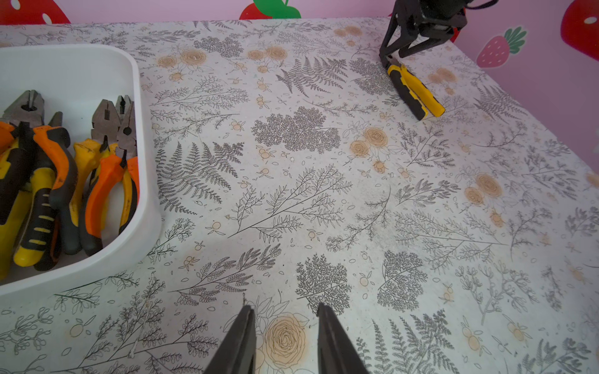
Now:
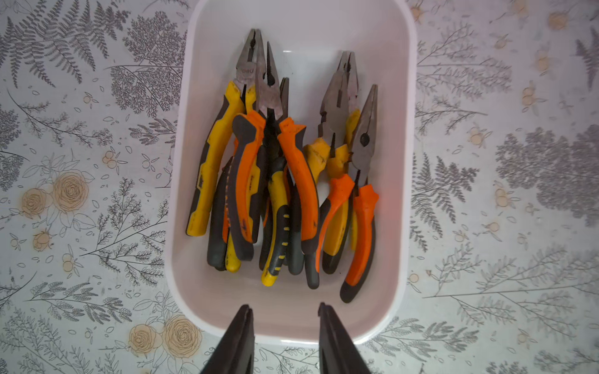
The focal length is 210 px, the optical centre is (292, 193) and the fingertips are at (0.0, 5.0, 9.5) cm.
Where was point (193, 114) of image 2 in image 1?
out of view
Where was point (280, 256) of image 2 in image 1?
[38, 228]
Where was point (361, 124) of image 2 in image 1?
[123, 122]
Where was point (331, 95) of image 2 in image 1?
[98, 113]
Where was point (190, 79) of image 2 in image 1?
out of view
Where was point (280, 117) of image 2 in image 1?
[36, 126]
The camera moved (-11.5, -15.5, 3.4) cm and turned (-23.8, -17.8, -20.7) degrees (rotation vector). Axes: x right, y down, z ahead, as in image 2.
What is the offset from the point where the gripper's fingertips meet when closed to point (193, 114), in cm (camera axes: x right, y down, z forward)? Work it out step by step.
In image 1: out of view, so can't triangulate
Estimated depth ≈ 15.8 cm
Right of the camera ≈ -7.4 cm
Down from the camera ≈ -5.6 cm
From the fingertips = (right, down, depth) - fingertips = (-7.4, -5.6, 15.8) - (0.0, 5.0, 9.5) = (-7.4, -10.6, 6.3) cm
If I closed now, would that point be between the fingertips? no
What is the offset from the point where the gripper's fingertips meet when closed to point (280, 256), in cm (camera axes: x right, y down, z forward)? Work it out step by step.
In image 1: (38, 228)
Lens distortion: small
With the camera's turn undone = (38, 228) rotated by (23.8, 17.8, 20.7) degrees = (160, 75)
Disparity in y = 75 - 256 = -181 px
Pixels from centre = 75 - 193 = -118 px
Depth = (focal length · move down - pixels from centre · move ahead) / disparity = (210 · (-15.5) - (-118) · 3.4) / (-181) = (-3255 - (-401.2)) / (-181) = -2853.8 / (-181) = 15.8 cm
Right of the camera ≈ -0.9 cm
Down from the camera ≈ 4.4 cm
From the fingertips = (right, down, depth) - fingertips = (-0.9, 4.4, 15.8) - (0.0, 5.0, 9.5) = (-0.9, -0.6, 6.3) cm
If I closed now, would that point be between the fingertips? no
